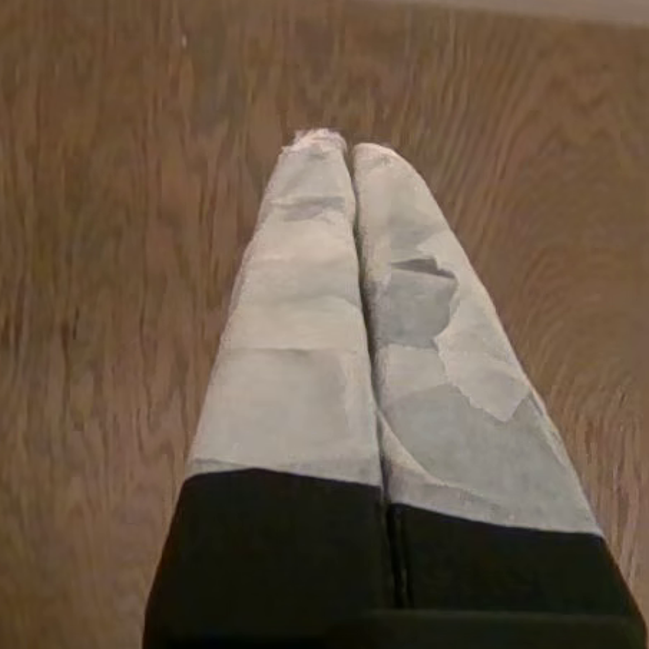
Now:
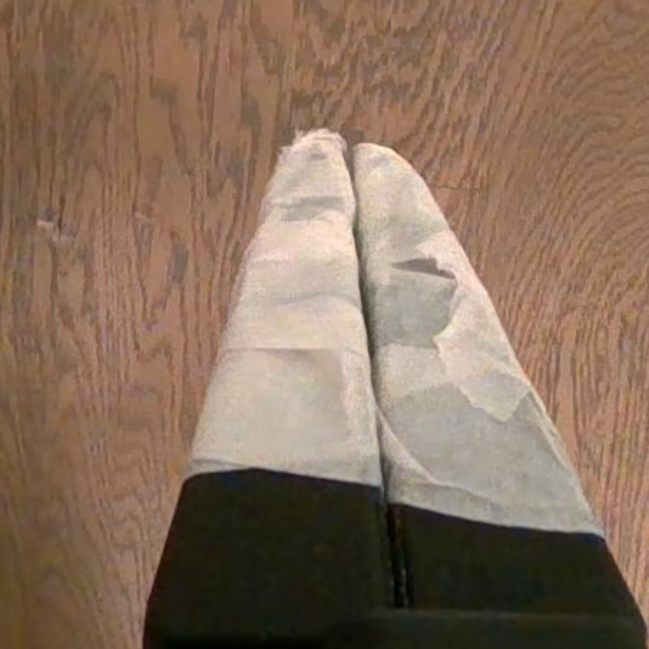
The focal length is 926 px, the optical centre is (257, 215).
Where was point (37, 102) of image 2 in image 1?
[58, 226]
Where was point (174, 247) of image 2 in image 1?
[176, 354]
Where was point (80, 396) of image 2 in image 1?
[87, 495]
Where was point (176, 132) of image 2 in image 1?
[180, 252]
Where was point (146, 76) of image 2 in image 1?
[154, 203]
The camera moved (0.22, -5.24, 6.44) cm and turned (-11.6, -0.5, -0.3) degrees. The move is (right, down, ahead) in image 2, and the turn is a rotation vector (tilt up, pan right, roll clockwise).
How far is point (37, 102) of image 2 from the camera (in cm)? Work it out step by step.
In image 1: (58, 226)
Lens distortion: small
Corrected for the turn = (58, 226) rotated by (11.6, 0.5, 0.3) degrees = (63, 35)
Shift in y = 35 − 102 = -67 px
Pixels from centre = 35 − 215 = -180 px
Depth = (focal length × move down − pixels from centre × move ahead) ÷ shift = (926 × (-5.24) − (-180) × 6.44) ÷ (-67) = (-4852.24 − (-1159.2)) ÷ (-67) = -3693.04 ÷ (-67) = 55.1 cm
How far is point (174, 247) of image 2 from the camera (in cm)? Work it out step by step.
In image 1: (176, 354)
Lens distortion: small
Corrected for the turn = (176, 354) rotated by (11.6, 0.5, 0.3) degrees = (185, 165)
Shift in y = 165 − 247 = -82 px
Pixels from centre = 165 − 215 = -50 px
Depth = (focal length × move down − pixels from centre × move ahead) ÷ shift = (926 × (-5.24) − (-50) × 6.44) ÷ (-82) = (-4852.24 − (-322)) ÷ (-82) = -4530.24 ÷ (-82) = 55.2 cm
